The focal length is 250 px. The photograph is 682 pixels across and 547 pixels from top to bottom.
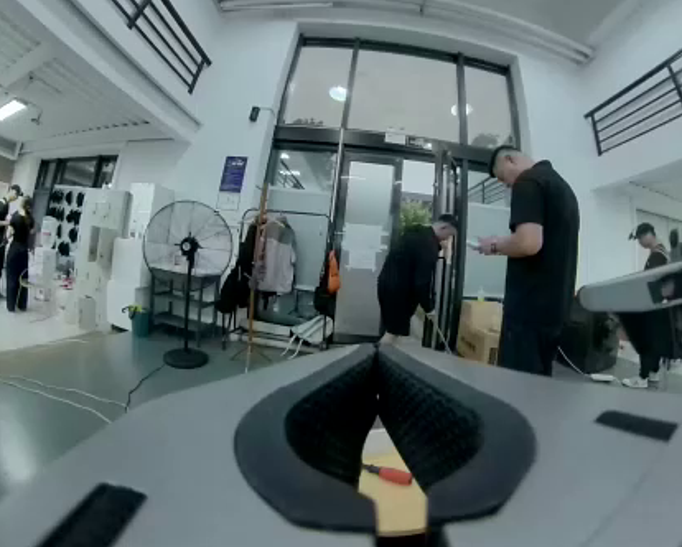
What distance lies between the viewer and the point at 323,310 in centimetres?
271.3

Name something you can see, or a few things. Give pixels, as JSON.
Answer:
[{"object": "screwdriver", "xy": [389, 472]}]

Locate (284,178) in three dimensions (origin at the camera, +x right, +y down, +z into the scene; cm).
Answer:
(-77.2, -122.2, 308.9)

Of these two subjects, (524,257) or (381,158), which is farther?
(381,158)

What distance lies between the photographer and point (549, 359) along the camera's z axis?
0.88m

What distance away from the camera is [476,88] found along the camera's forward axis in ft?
9.13

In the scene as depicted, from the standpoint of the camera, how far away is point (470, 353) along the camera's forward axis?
2.42 metres

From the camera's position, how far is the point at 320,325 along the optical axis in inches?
112.13

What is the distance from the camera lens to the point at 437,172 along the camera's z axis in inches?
114.36

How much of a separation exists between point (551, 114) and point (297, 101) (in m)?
3.83

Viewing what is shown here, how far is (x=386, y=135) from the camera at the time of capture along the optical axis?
284.3 cm

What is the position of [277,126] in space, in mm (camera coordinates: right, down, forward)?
(-907, -1940, 2943)

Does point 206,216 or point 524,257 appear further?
point 206,216

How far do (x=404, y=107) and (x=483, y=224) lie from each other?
200.8 cm

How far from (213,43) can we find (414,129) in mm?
3347

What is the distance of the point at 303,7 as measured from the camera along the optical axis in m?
2.27

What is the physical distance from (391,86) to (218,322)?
392.8cm
